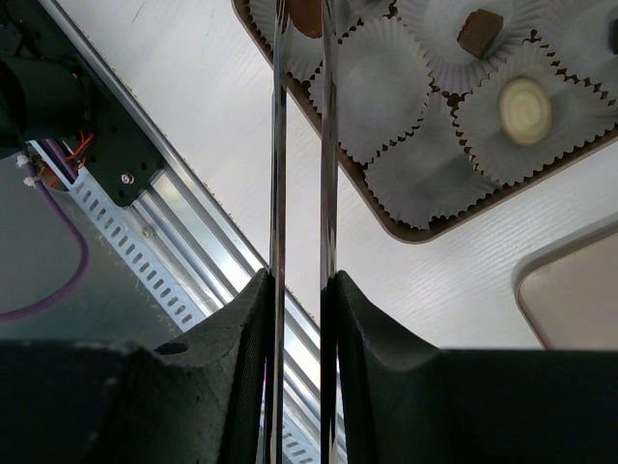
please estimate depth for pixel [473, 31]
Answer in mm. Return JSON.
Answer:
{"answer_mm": 199}
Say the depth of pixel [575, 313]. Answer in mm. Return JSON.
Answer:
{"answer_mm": 249}
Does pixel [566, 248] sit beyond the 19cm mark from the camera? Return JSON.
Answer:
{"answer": true}
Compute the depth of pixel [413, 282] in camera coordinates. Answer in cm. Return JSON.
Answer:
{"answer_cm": 28.1}
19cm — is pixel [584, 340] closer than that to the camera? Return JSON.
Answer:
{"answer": false}
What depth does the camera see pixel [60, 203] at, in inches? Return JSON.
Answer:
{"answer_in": 15.0}
